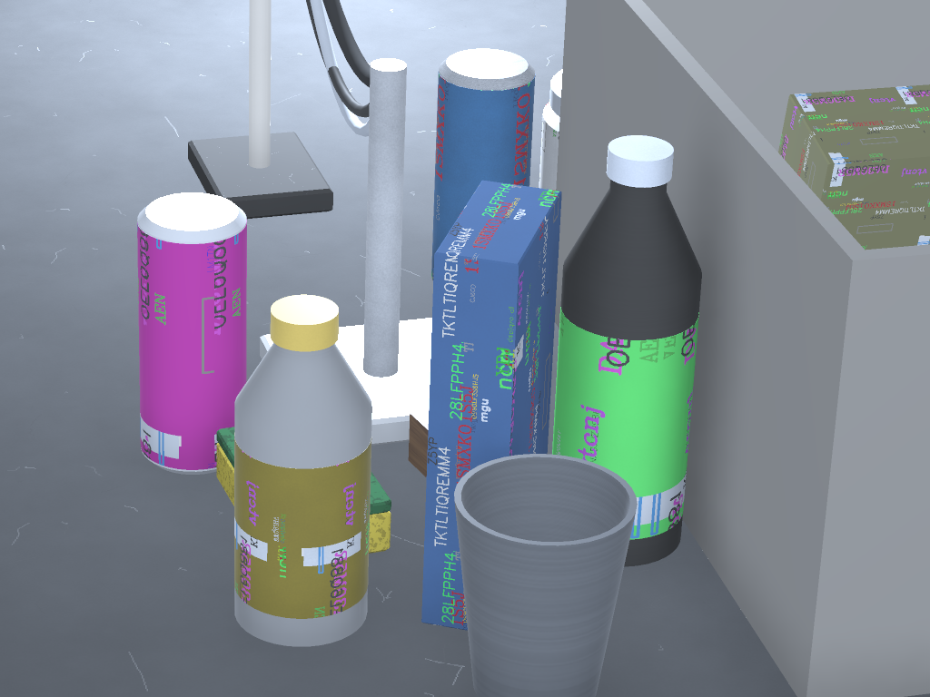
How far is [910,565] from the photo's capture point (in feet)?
4.251

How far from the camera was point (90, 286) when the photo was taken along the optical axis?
166.8 cm

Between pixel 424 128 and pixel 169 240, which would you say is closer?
pixel 169 240

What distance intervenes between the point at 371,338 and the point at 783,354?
0.304m

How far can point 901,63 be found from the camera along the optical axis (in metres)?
1.635

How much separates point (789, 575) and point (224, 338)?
12.22 inches

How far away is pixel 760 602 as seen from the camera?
1361mm

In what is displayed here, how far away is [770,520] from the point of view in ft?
4.392

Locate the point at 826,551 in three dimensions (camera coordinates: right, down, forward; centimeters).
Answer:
(15.6, 8.7, 128.0)

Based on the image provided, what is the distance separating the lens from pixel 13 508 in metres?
1.447

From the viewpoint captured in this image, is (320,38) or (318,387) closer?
(318,387)

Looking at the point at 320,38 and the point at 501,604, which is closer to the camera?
the point at 501,604

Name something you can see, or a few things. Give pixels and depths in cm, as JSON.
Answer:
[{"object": "cup", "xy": [537, 585], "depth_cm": 125.9}]

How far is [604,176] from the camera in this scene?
153.6 cm

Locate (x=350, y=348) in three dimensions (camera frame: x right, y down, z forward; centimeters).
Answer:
(-6.1, 0.0, 157.9)

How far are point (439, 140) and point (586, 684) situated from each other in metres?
0.433

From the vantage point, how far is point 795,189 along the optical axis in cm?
127.9

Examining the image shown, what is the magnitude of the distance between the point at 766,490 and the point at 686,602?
8.2 cm
